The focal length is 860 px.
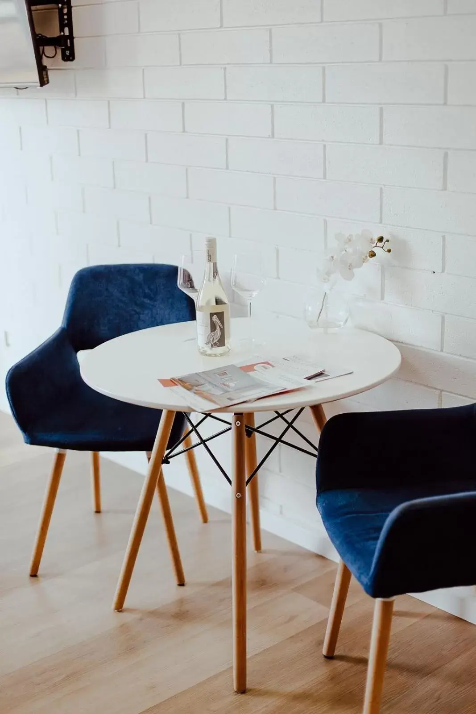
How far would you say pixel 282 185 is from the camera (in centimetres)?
246

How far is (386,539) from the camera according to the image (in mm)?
1488

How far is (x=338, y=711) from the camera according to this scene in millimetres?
1905

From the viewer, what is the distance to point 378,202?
87.5 inches

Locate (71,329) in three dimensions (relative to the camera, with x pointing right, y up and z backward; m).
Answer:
(-0.53, 0.09, -2.72)

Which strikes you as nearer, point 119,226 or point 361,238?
point 361,238

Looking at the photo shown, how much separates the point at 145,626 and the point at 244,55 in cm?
161

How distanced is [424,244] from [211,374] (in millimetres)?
634

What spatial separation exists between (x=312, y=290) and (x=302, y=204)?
0.80 ft

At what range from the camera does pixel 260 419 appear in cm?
270

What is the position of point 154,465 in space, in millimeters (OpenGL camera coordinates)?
(-215, -277, -2199)

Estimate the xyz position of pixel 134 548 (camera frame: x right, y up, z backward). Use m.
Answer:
(-0.27, -0.51, -2.28)

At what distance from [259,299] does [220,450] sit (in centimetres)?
57

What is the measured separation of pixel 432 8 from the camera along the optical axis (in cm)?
199

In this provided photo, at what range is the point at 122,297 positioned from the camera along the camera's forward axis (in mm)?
2732

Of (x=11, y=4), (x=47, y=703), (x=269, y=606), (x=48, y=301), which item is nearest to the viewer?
(x=47, y=703)

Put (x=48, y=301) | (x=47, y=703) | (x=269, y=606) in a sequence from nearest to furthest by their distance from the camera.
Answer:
(x=47, y=703) < (x=269, y=606) < (x=48, y=301)

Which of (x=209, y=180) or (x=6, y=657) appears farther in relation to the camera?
(x=209, y=180)

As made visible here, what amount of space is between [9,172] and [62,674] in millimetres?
2209

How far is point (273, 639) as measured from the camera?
2.17 meters

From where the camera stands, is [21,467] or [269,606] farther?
[21,467]

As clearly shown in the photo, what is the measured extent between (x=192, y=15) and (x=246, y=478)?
4.67 ft

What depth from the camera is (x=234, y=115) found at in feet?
8.34
